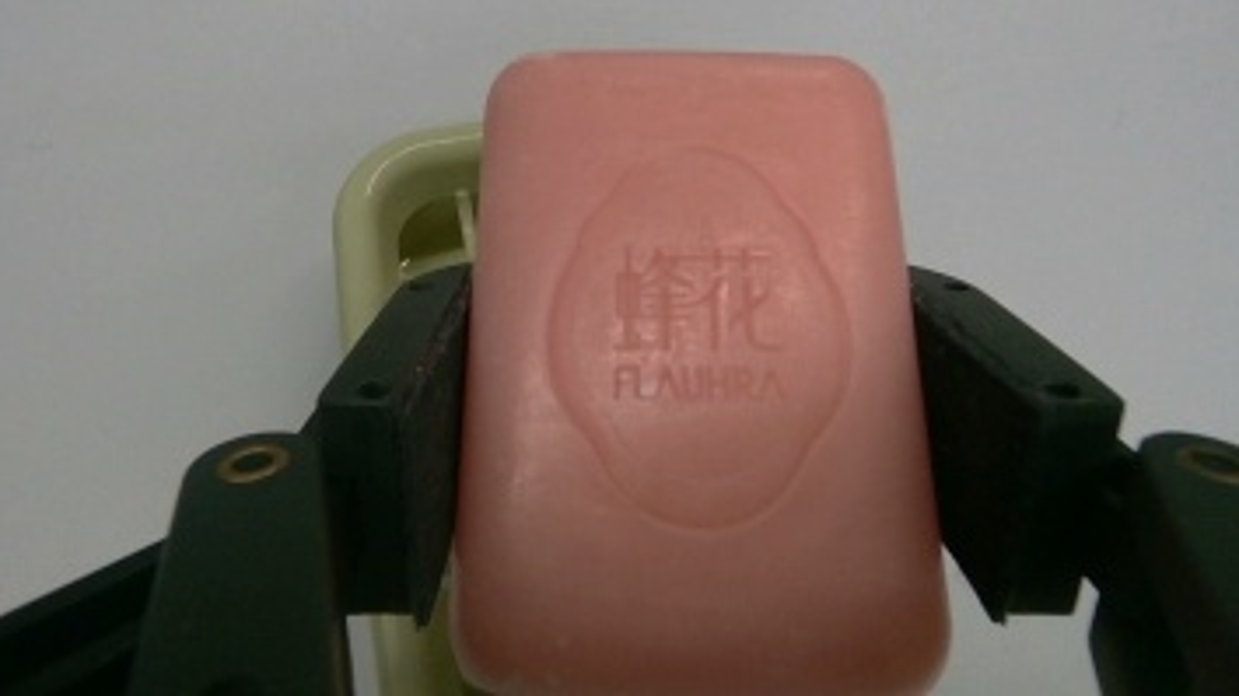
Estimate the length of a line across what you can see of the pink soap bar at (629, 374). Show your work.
True size ≈ 4.7 cm
Edge pixels: (470, 374), (915, 374)
Apparent size = 915 − 470 = 445 px
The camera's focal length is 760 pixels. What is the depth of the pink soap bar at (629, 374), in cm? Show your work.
Distance from the camera = focal length × true size ÷ apparent size = 760 × 4.7 ÷ 445 = 8.0 cm
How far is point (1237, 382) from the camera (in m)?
0.171
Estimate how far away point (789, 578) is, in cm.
7.3
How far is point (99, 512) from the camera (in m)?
0.147
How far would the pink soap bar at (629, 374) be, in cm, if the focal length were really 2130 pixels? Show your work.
Distance from the camera = focal length × true size ÷ apparent size = 2130 × 4.7 ÷ 445 = 22.5 cm
